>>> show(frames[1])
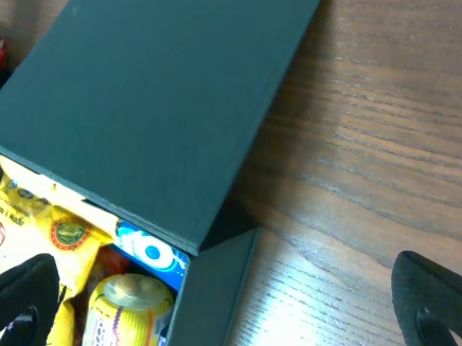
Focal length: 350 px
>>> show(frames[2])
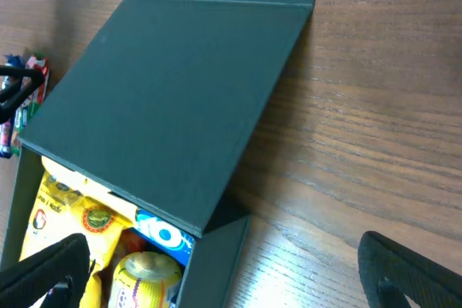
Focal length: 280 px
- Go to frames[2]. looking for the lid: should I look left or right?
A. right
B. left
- B
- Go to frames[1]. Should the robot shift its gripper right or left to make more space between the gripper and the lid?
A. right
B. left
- A
